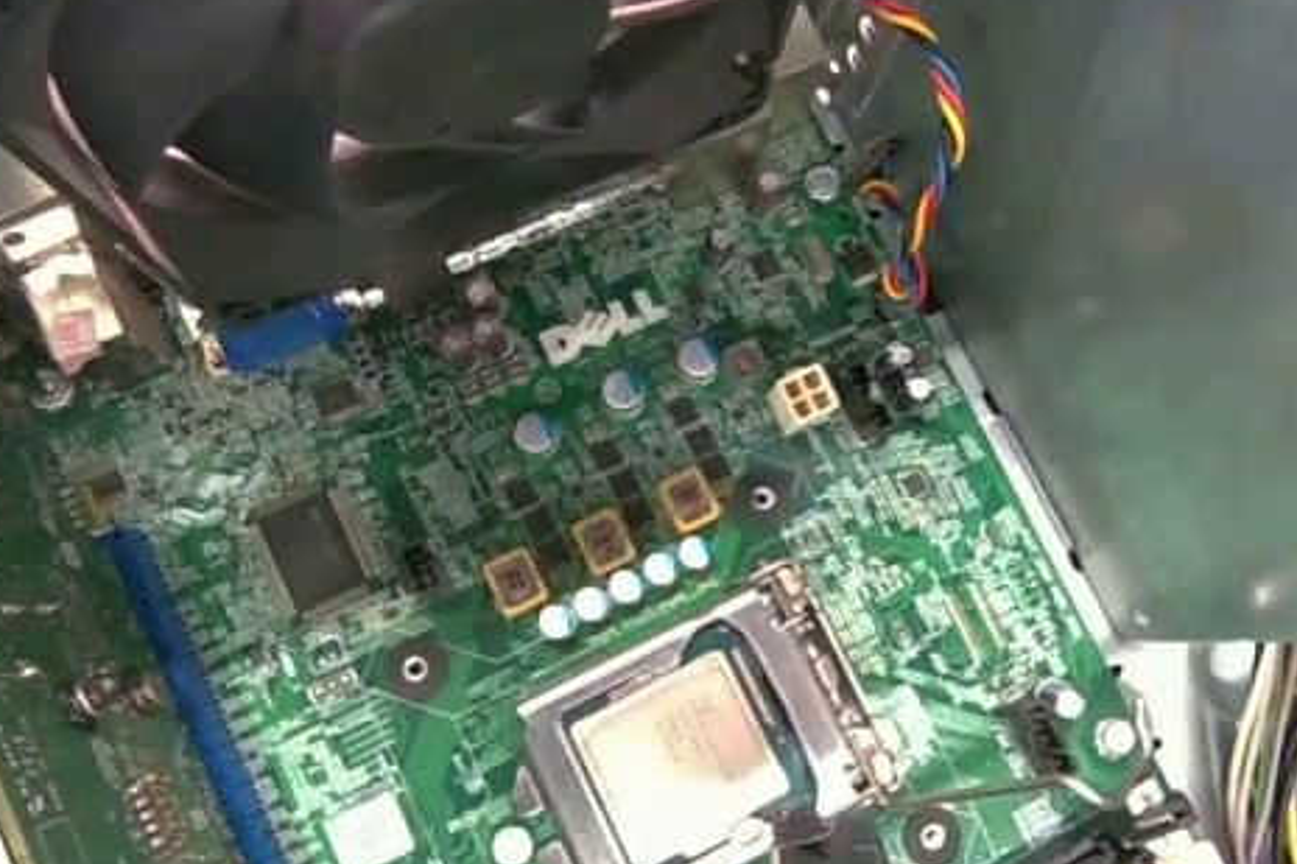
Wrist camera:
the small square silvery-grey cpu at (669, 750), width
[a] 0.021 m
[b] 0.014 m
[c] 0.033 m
[c] 0.033 m

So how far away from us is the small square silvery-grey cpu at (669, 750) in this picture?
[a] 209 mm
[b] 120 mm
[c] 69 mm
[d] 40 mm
[a] 209 mm

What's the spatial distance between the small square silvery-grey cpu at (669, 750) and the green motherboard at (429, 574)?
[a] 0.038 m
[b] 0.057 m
[b] 0.057 m

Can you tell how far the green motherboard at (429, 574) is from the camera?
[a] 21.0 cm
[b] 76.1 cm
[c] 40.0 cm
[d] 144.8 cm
[a] 21.0 cm

